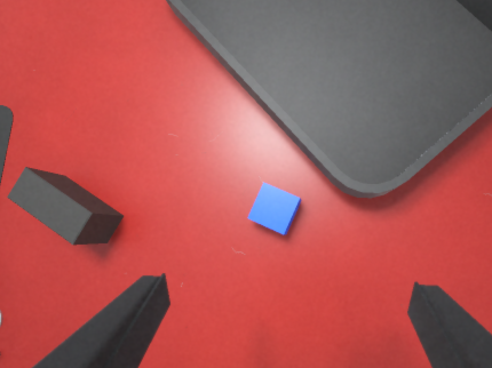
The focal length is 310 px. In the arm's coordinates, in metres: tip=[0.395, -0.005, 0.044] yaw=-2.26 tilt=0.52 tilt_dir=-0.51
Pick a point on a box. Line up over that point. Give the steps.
Box: pixel (65, 207)
Going straight down, the gripper lands at: (307, 258)
Error right in the image: about -0.171 m
Error up in the image: about 0.033 m
Image right, in the arm's axes = (cos(yaw), sin(yaw)) = (cos(-2.26), sin(-2.26)) = (-0.636, -0.772)
Image up, in the arm's axes = (-sin(yaw), cos(yaw)) = (0.772, -0.636)
Move = error right * image right + error up * image up = -0.171 * (-0.636, -0.772) + 0.033 * (0.772, -0.636) = (0.134, 0.111) m
New position = tip + move = (0.395, -0.005) + (0.134, 0.111) = (0.529, 0.106) m
Distance to move = sqrt(0.134^2 + 0.111^2) = 0.174 m
Already lined up (within 0.02 m)? 0.174 >= 0.02, so no
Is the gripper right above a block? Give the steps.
Block: pixel (275, 208)
Going straight down, the gripper lands at: (307, 258)
Error right in the image: about -0.023 m
Error up in the image: about 0.037 m
Image right, in the arm's axes = (cos(yaw), sin(yaw)) = (cos(-2.26), sin(-2.26)) = (-0.636, -0.772)
Image up, in the arm's axes = (-sin(yaw), cos(yaw)) = (0.772, -0.636)
Move = error right * image right + error up * image up = -0.023 * (-0.636, -0.772) + 0.037 * (0.772, -0.636) = (0.043, -0.006) m
New position = tip + move = (0.395, -0.005) + (0.043, -0.006) = (0.438, -0.011) m
Distance to move = sqrt(0.043^2 + (-0.006)^2) = 0.043 m
Lined up (within 0.02 m)? 0.043 >= 0.02, so no
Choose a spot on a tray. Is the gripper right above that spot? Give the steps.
Tray: pixel (369, 68)
Going straight down, the gripper lands at: (307, 258)
Error right in the image: about 0.045 m
Error up in the image: about 0.146 m
Image right, in the arm's axes = (cos(yaw), sin(yaw)) = (cos(-2.26), sin(-2.26)) = (-0.636, -0.772)
Image up, in the arm's axes = (-sin(yaw), cos(yaw)) = (0.772, -0.636)
Move = error right * image right + error up * image up = 0.045 * (-0.636, -0.772) + 0.146 * (0.772, -0.636) = (0.084, -0.128) m
New position = tip + move = (0.395, -0.005) + (0.084, -0.128) = (0.479, -0.133) m
Distance to move = sqrt(0.084^2 + (-0.128)^2) = 0.153 m
Lined up (within 0.02 m)? 0.153 >= 0.02, so no
